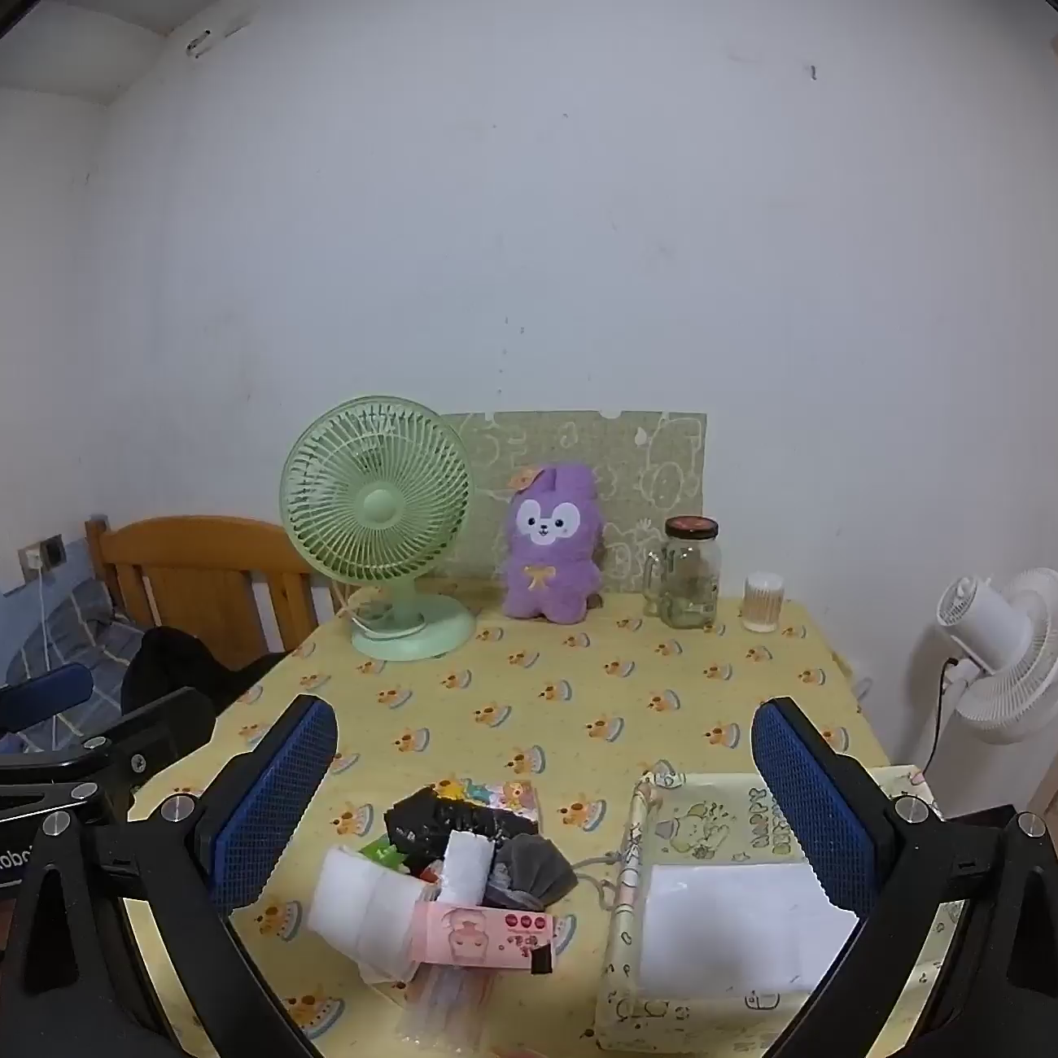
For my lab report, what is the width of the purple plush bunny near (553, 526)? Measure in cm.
12.2 cm.

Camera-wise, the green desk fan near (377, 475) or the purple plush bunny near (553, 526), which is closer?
The green desk fan.

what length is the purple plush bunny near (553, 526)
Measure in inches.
8.7 in.

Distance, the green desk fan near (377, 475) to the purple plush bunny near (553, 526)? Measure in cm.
26.4 cm.

